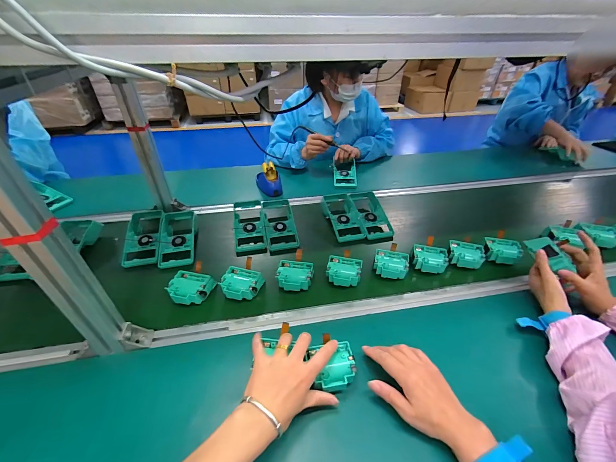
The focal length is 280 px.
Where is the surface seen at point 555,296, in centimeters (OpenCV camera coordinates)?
(46.0, 12.1, 51.5)

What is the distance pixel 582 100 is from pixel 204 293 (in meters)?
1.832

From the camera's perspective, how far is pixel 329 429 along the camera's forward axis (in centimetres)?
39.5

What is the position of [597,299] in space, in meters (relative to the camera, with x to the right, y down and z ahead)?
(0.559, 0.132, 0.536)

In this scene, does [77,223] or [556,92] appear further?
[556,92]

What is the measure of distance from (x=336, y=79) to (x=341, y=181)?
382 millimetres

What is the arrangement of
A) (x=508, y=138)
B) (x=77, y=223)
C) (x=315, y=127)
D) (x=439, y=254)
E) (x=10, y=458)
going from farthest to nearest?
(x=508, y=138) > (x=315, y=127) > (x=77, y=223) > (x=439, y=254) > (x=10, y=458)

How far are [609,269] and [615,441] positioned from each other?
571 millimetres

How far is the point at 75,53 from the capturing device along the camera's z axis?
25.2cm

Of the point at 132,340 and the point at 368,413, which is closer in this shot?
the point at 368,413

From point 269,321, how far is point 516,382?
0.429 metres

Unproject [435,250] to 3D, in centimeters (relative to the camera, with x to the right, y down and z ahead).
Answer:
(30.5, 4.6, 66.4)

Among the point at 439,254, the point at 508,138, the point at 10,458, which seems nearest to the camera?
the point at 10,458

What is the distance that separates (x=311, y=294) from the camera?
23.89 inches

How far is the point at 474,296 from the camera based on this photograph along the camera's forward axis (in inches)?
23.28

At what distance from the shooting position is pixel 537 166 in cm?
124.2

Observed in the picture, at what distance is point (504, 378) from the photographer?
0.460 m

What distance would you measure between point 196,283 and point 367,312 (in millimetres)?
358

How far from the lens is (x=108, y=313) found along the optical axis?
0.449 m

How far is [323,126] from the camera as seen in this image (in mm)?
1144

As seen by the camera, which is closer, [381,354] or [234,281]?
[381,354]

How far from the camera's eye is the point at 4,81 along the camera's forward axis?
30.8 cm

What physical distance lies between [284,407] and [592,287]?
62.5 centimetres
